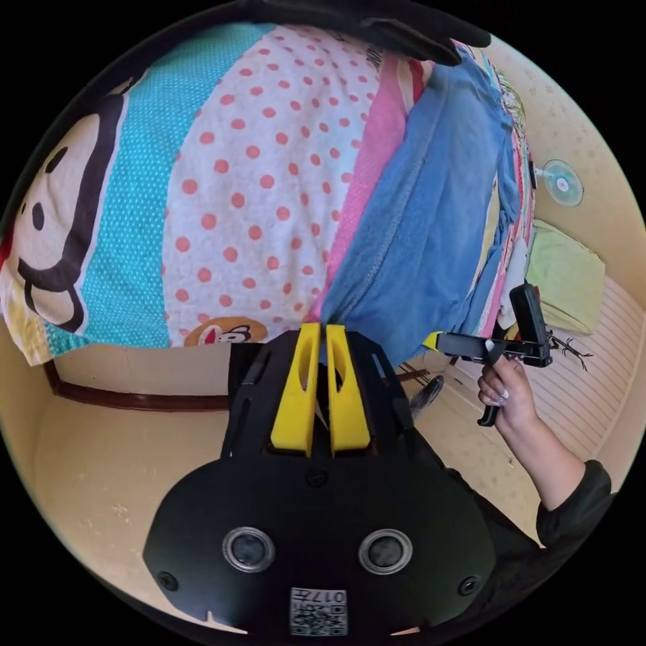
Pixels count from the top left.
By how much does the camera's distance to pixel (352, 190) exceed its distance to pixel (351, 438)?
approximately 62 millimetres
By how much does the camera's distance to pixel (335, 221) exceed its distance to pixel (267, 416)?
approximately 64 millimetres
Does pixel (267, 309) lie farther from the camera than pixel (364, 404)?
yes
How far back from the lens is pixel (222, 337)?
approximately 137 millimetres
